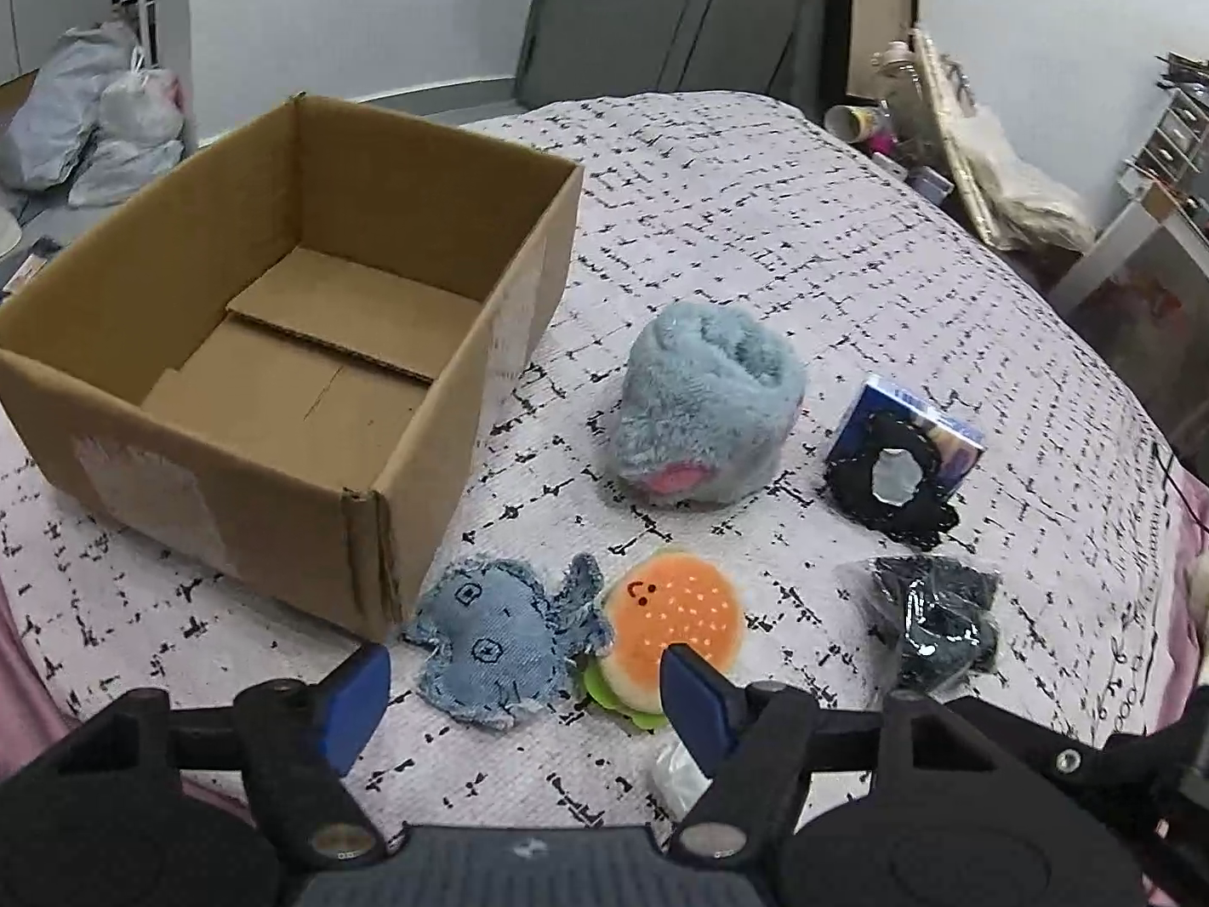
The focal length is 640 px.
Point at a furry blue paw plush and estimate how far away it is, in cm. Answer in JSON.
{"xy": [704, 405], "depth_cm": 23.0}
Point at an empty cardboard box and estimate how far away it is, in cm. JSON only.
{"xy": [295, 345], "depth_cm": 27.9}
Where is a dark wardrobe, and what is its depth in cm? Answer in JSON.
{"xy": [670, 14], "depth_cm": 107.8}
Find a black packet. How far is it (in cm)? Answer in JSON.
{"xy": [933, 619], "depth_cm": 20.8}
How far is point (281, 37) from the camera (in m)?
0.96
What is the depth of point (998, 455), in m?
0.32
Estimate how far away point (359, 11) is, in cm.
102.6
